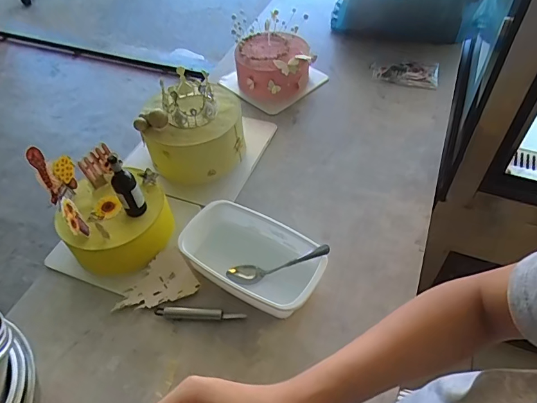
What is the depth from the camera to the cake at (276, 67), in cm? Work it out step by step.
Opposite edges: (235, 64), (310, 64)
Physical size across the line of sight: about 17.7 cm
Size in the image = 310 - 235 = 75 px
Focal length: about 410 px
Distance = focal length * physical size / size in the image = 410 * 17.7 / 75 = 96.8 cm
